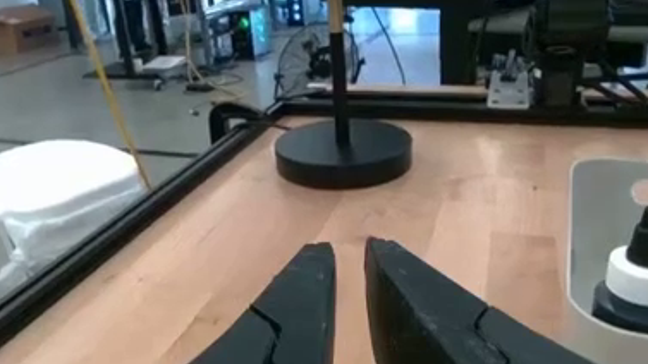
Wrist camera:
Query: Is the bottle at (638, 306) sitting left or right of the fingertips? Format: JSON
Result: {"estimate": "right"}
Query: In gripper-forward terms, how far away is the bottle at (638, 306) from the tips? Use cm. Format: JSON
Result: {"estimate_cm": 11.1}
